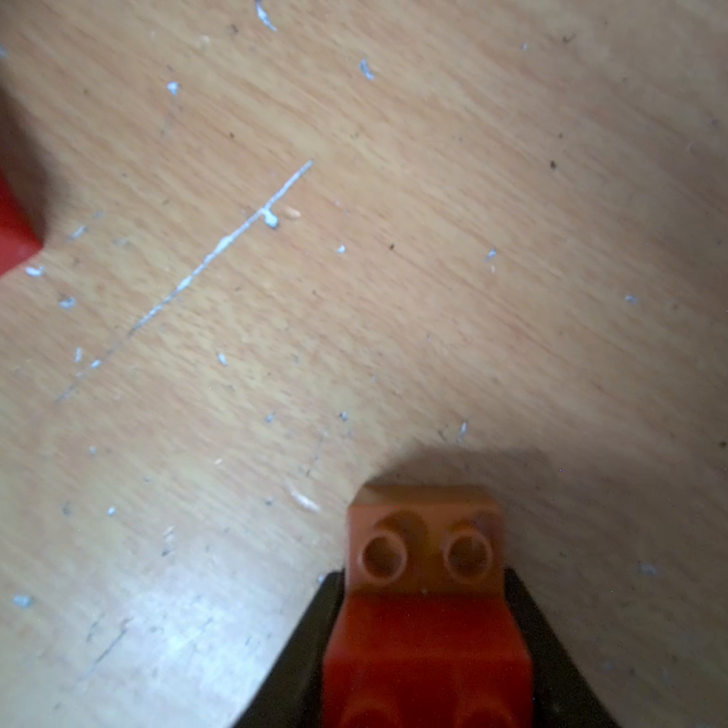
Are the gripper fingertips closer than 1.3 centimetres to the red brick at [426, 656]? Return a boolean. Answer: False
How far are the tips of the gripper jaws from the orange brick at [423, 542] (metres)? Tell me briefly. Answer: Distance from the claw tips to the orange brick at [423, 542] is estimated at 0.020 metres.
